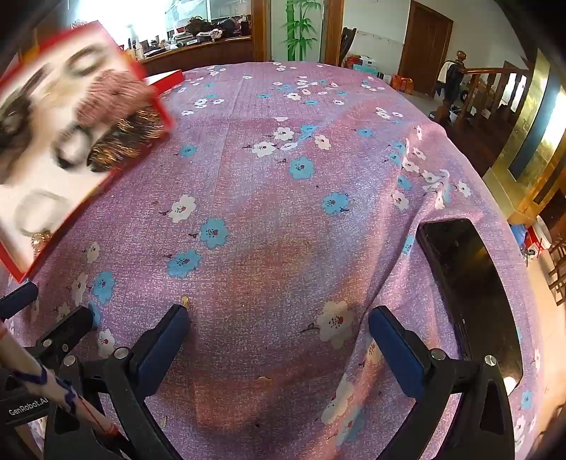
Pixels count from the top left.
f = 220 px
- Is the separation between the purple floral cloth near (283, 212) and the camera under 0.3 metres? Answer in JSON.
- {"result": true}
